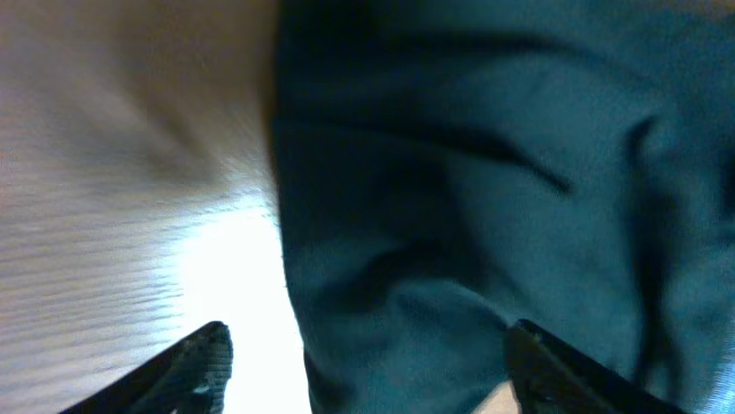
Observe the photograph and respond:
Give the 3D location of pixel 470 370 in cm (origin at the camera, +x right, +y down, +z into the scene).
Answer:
(4.5, 7.4, 16.7)

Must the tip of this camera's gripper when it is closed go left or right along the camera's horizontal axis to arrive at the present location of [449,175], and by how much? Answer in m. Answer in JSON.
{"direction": "right", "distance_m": 0.032}

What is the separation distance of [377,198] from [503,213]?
0.186 feet

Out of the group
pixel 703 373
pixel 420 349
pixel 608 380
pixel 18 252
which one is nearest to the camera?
pixel 608 380

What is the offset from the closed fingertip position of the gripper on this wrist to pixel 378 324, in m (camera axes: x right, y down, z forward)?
(0.004, 0.012, 0.051)

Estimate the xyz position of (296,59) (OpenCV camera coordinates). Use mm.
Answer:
(-25, -50, 125)

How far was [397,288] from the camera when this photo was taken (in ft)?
0.481

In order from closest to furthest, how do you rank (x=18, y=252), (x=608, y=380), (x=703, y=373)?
(x=608, y=380) → (x=18, y=252) → (x=703, y=373)

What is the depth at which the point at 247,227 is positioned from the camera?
0.457 ft

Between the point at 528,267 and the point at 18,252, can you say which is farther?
the point at 528,267

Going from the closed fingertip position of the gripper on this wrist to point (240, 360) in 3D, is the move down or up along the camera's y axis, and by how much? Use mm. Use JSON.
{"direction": "down", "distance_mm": 29}

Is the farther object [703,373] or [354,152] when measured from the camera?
[703,373]

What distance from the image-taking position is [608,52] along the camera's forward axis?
0.504 ft

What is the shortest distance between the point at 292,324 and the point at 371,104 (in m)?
0.095

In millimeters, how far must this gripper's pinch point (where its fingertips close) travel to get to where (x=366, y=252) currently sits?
53

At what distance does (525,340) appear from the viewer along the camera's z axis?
86 mm

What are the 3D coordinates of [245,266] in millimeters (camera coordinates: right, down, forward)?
(-48, 23, 143)

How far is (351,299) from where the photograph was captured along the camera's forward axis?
144 mm

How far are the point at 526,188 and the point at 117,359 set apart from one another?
175mm

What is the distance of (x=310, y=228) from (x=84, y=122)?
7.8 centimetres

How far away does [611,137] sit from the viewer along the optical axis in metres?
0.167

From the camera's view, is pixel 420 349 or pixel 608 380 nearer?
pixel 608 380

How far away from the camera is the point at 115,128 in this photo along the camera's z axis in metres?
0.117

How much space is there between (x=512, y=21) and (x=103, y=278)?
0.563ft

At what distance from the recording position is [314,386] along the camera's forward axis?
0.516 ft

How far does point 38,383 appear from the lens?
0.131 metres
